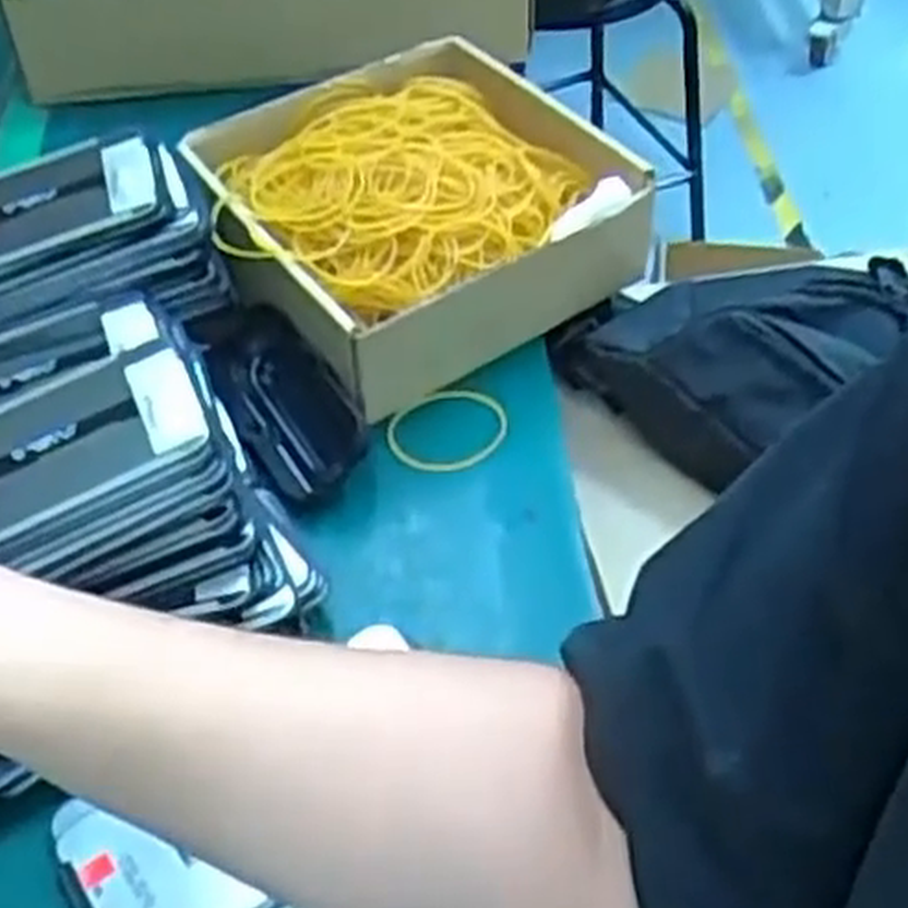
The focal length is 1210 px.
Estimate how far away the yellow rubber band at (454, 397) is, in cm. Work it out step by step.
Edge pixels: (384, 430), (509, 430)
True span ≈ 6.2 cm
Span in pixels = 509 − 384 = 125 px
Depth = focal length × true span ÷ span in pixels = 1210 × 6.2 ÷ 125 = 60.0 cm
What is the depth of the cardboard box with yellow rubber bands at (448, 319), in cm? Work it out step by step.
Edge pixels: (243, 299), (591, 125)
True span ≈ 21.1 cm
Span in pixels = √((591 − 243)² + (299 − 125)²) = 389 px
Depth = focal length × true span ÷ span in pixels = 1210 × 21.1 ÷ 389 = 65.6 cm
